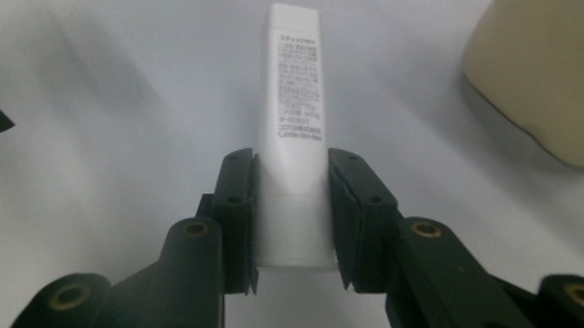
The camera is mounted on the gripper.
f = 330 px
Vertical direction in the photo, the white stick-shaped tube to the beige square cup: up.
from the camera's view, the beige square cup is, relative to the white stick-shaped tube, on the right.
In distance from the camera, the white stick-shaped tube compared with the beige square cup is closer.
